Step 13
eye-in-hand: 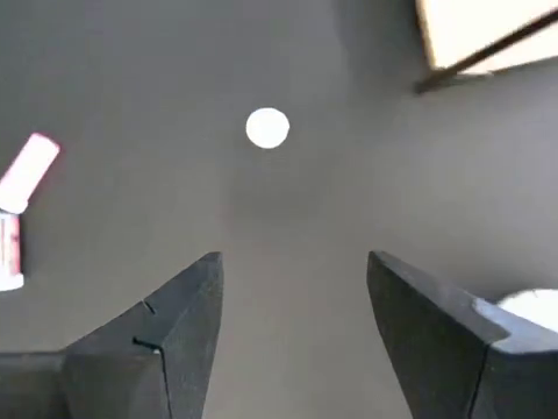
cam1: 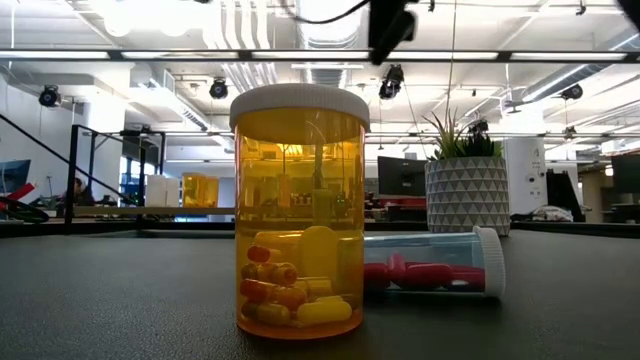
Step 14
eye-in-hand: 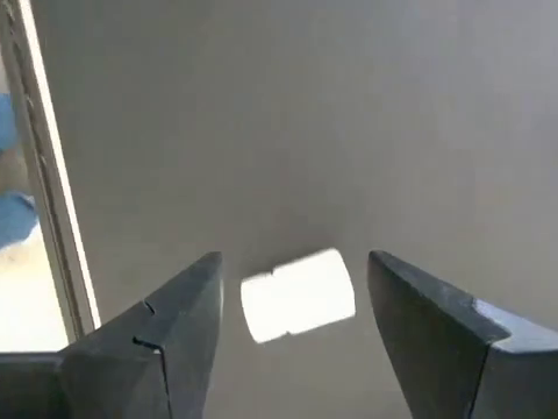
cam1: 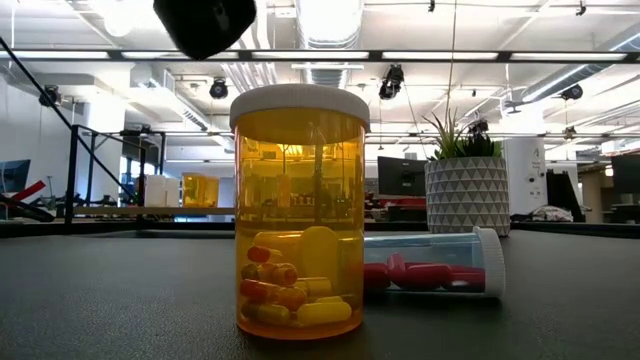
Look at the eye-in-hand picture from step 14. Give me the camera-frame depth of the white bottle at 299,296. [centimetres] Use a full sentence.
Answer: The distance between the lens and the white bottle at 299,296 is 21.9 cm.
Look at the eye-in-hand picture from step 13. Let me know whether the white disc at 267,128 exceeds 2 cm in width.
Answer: Yep.
